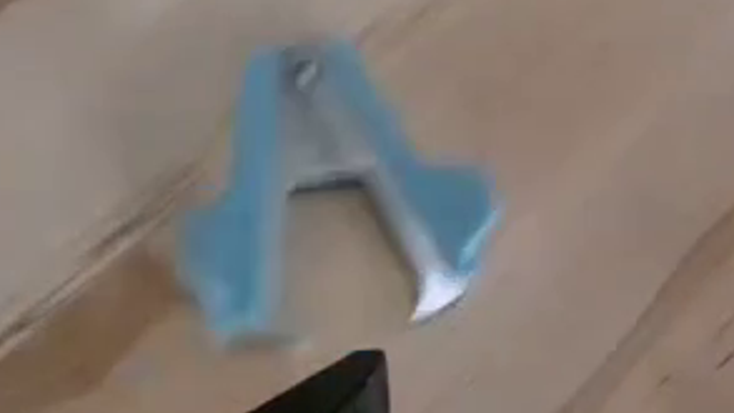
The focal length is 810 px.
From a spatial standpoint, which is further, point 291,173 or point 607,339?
point 607,339

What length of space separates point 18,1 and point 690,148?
13.5 centimetres

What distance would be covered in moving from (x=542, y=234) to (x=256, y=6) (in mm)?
72

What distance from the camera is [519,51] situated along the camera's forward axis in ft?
0.566

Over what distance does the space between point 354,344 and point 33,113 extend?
6.9cm

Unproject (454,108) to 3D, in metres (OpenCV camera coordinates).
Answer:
(0.019, -0.020, 0.170)

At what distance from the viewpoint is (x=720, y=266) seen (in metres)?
0.177

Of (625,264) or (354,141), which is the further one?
(625,264)

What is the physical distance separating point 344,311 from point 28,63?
0.229 ft

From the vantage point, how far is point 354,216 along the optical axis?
0.165m

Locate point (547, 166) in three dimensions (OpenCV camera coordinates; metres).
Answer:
(0.039, -0.009, 0.172)

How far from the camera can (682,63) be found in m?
0.179

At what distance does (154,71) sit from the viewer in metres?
0.161

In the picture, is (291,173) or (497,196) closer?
(291,173)

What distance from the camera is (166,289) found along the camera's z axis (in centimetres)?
15.8

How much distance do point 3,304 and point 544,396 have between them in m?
0.101

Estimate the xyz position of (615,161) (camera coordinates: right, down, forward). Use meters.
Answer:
(0.055, -0.010, 0.175)

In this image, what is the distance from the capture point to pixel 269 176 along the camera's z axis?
0.145 m

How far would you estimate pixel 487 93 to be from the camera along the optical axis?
0.561 ft

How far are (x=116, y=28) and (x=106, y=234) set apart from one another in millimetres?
37

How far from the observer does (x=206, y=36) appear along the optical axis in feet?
0.534
